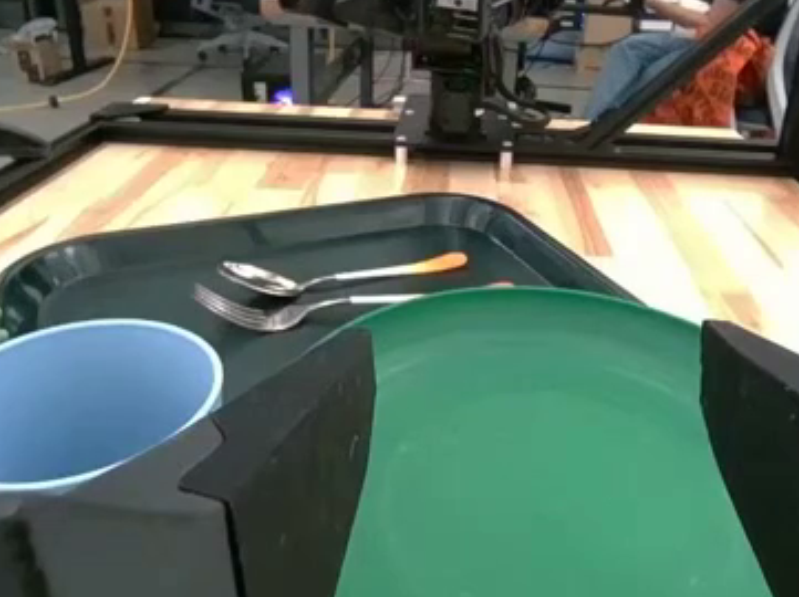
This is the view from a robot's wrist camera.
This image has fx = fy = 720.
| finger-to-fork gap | 36 cm |
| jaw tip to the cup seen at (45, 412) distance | 19 cm |
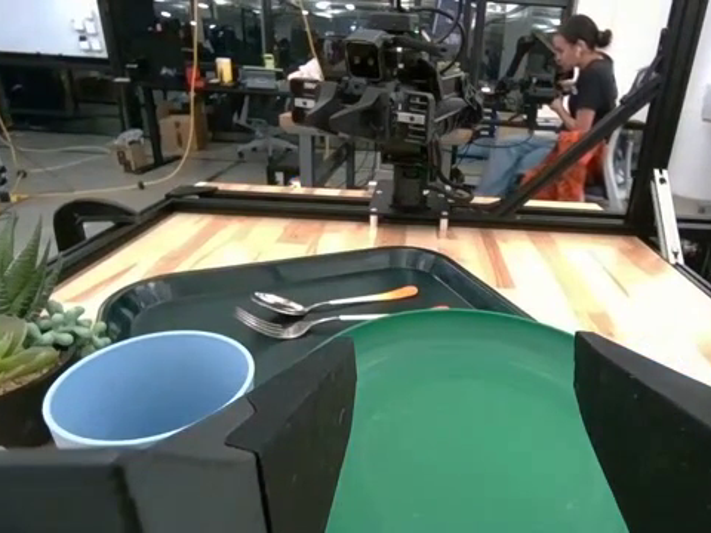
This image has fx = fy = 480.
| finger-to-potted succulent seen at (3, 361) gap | 29 cm |
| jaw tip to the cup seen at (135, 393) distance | 19 cm |
